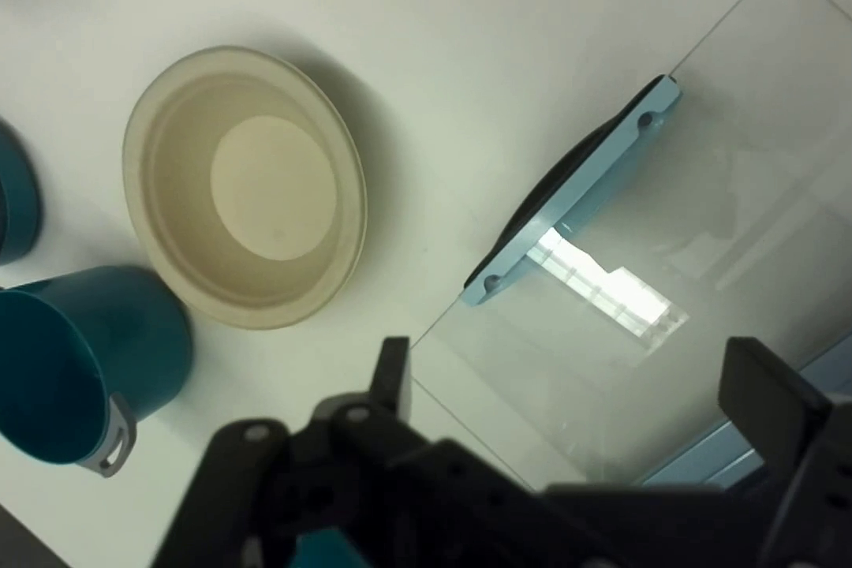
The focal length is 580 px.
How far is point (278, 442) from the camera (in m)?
0.106
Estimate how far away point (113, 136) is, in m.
0.388
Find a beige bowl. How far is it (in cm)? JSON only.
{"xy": [247, 189], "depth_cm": 36.6}
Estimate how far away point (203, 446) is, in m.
0.436
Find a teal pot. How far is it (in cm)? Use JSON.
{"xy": [61, 363], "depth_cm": 41.9}
